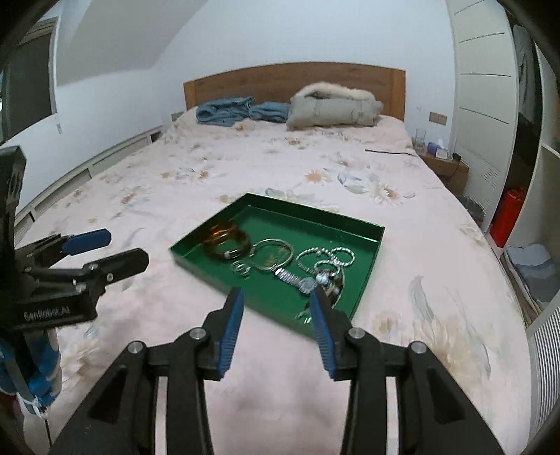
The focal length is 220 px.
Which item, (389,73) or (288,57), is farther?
(288,57)

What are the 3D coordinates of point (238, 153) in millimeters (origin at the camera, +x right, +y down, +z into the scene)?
(-158, -338, 829)

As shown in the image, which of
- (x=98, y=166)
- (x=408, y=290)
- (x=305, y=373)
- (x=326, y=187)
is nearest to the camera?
(x=305, y=373)

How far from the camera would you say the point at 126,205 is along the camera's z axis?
556 millimetres

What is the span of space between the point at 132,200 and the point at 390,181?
812 millimetres

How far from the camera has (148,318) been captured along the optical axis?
0.828 ft

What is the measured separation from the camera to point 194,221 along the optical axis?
17.29 inches

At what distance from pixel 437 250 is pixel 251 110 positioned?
4.359 feet

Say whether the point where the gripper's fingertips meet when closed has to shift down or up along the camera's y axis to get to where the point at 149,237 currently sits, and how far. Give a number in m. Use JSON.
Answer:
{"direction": "up", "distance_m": 0.033}

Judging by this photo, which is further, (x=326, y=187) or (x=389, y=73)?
(x=389, y=73)

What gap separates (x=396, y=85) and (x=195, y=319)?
1731mm

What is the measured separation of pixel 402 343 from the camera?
0.197 meters

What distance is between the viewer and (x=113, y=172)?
3.079 ft

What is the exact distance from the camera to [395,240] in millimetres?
343

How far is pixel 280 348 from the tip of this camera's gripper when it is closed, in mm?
129

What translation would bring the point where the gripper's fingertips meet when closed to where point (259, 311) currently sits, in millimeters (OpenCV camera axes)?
(-23, 57, 126)

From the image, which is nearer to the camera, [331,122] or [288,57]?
[331,122]

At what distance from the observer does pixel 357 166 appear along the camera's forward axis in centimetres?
65.0

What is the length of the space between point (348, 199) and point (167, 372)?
1.576 ft

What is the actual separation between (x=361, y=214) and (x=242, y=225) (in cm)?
24.5

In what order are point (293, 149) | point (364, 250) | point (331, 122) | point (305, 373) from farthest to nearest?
1. point (331, 122)
2. point (293, 149)
3. point (364, 250)
4. point (305, 373)

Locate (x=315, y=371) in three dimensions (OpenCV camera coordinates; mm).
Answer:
(41, 145, 195)

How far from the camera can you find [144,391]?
0.048 meters

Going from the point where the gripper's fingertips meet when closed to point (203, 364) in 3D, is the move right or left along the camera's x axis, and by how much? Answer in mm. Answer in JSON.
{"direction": "left", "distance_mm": 28}

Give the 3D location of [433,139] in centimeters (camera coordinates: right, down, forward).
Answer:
(122.9, -76.1, 123.7)

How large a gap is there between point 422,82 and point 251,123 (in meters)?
1.335

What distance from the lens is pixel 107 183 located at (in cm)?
81.0
